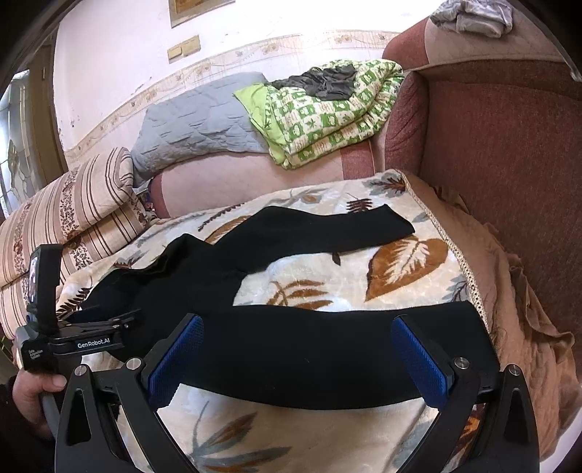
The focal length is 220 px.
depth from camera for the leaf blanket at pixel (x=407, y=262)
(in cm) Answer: Close to 30.1 cm.
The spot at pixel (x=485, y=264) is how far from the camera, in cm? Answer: The camera is 24.9 cm from the spot at pixel (x=485, y=264).
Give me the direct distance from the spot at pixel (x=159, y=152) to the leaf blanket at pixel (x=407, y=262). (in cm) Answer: roughly 79.6 cm
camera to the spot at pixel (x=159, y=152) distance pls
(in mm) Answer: It's about 616 mm away.
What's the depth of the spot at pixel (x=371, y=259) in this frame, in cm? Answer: It's about 32.7 cm away.
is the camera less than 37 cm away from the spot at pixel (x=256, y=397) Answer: yes
